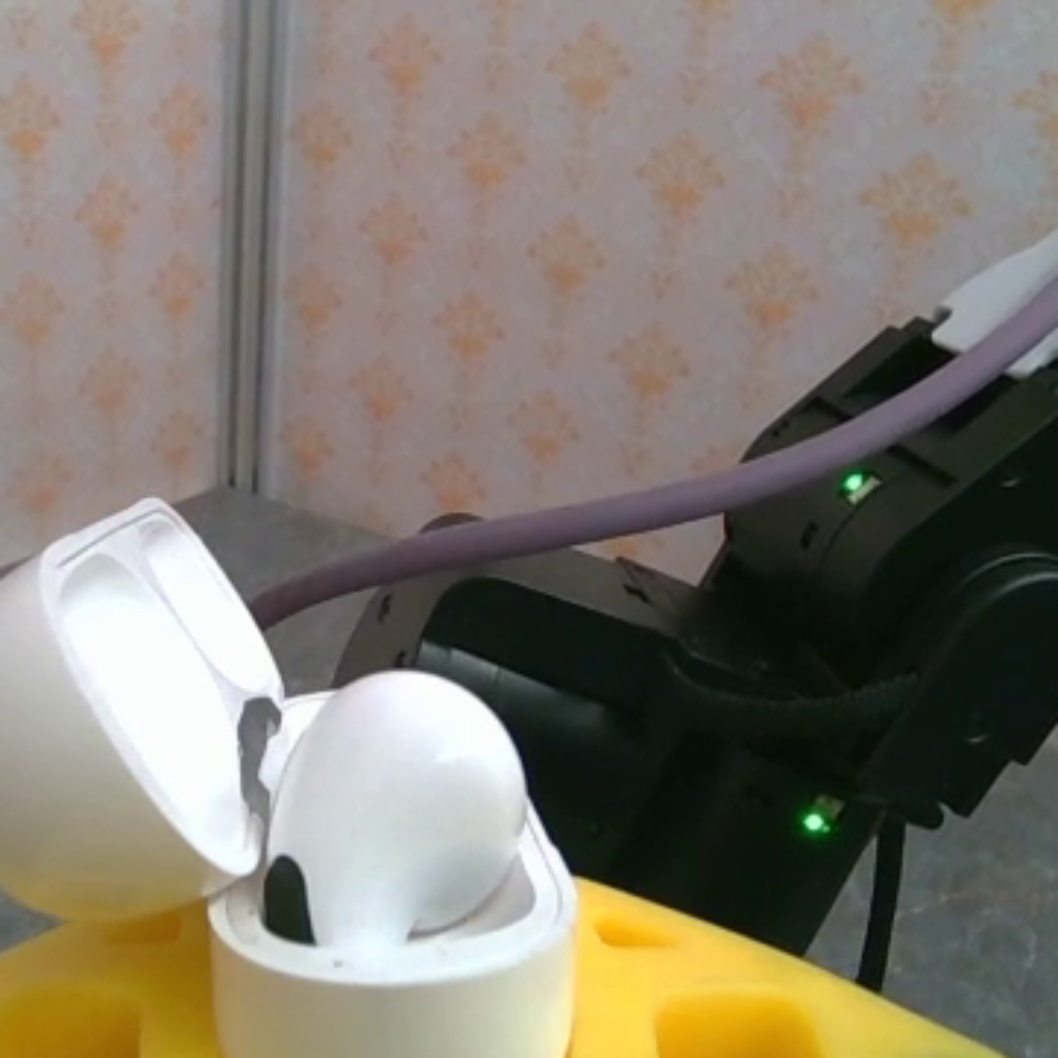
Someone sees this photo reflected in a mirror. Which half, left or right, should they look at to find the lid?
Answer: right
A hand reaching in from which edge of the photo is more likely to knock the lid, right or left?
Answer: left
